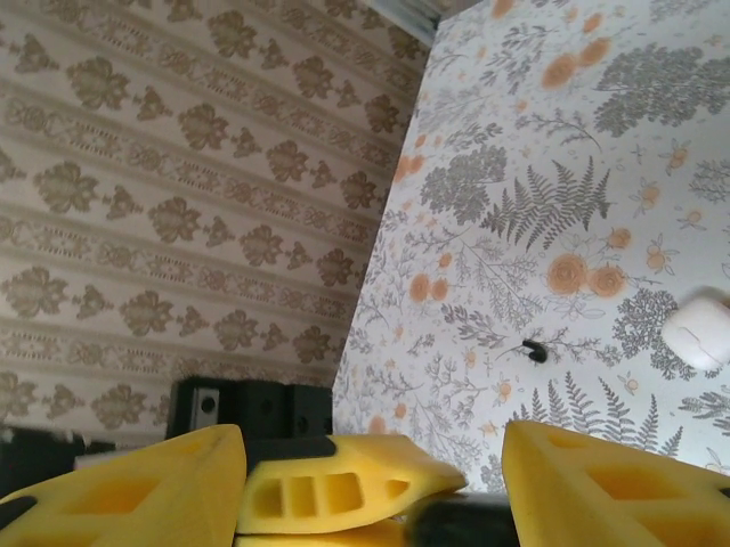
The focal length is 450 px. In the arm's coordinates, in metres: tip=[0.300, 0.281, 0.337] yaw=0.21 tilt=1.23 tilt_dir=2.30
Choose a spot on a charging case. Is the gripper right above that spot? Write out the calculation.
Charging case: pixel (698, 332)
Going straight down, the gripper lands: right of the image
Gap right in the image ≈ -0.022 m
Gap up in the image ≈ 0.100 m
Image right, in the arm's axes = (cos(yaw), sin(yaw)) = (cos(0.21), sin(0.21)) = (0.978, 0.208)
Image up, in the arm's axes = (-sin(yaw), cos(yaw)) = (-0.208, 0.978)
Move = gap right × image right + gap up × image up = -0.022 × (0.978, 0.208) + 0.100 × (-0.208, 0.978) = (-0.042, 0.093) m
Target = tip + move = (0.300, 0.281) + (-0.042, 0.093) = (0.258, 0.374) m
Distance to move = √((-0.042)² + 0.093²) = 0.102 m
Lined up (within 0.02 m)? 0.102 ≥ 0.02, so no
